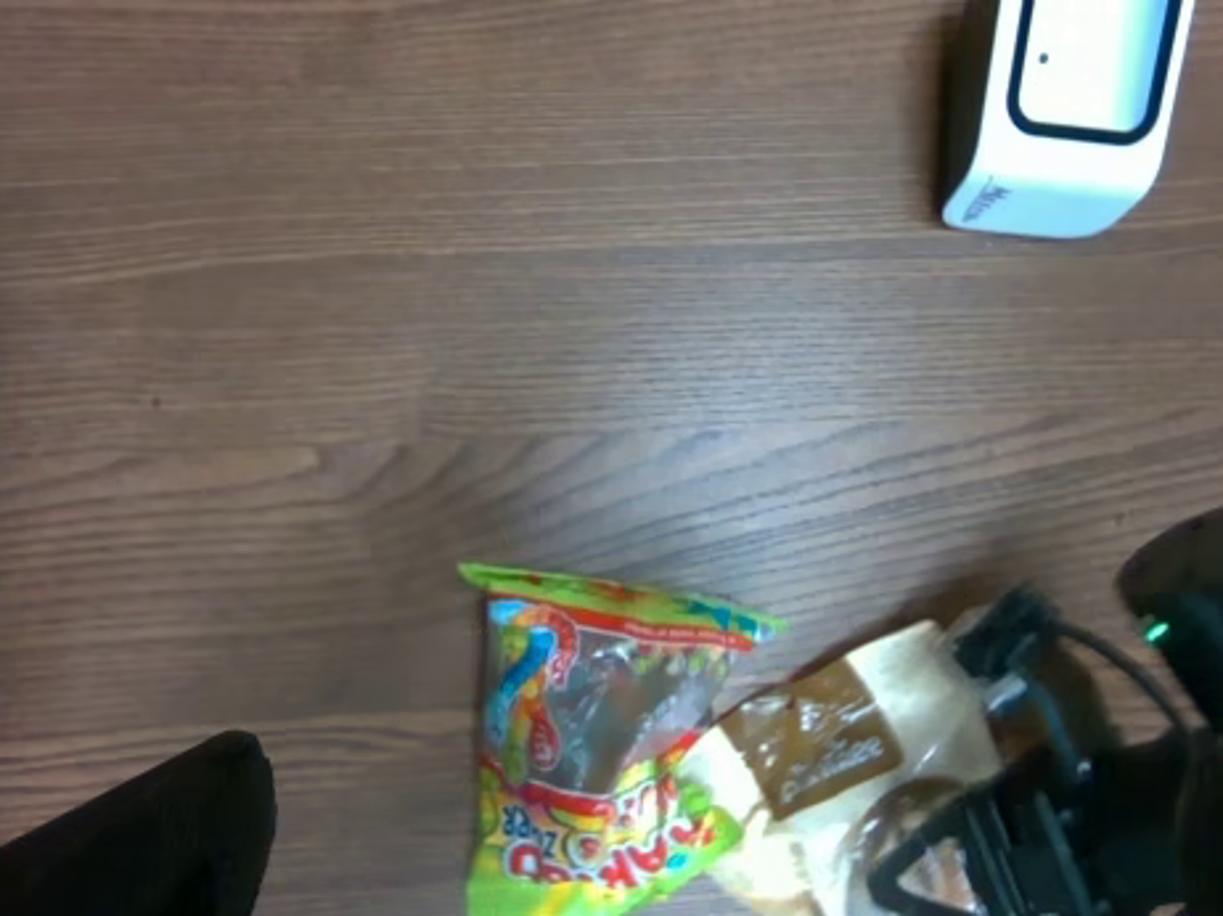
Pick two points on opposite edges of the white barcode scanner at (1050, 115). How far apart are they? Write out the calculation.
Physical size ≈ 10.1 cm
Opposite edges: (946, 110), (1168, 121)
Size in the image = √((1168 - 946)² + (121 - 110)²) = 222 px
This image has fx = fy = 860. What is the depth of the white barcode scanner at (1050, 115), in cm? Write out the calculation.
Distance from the camera = focal length × physical size / size in the image = 860 × 10.1 / 222 = 39.1 cm
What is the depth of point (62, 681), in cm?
37.8
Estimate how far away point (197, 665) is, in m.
0.385
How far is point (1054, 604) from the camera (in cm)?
43.7
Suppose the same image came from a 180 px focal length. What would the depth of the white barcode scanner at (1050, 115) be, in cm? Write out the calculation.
Distance from the camera = focal length × physical size / size in the image = 180 × 10.1 / 222 = 8.2 cm
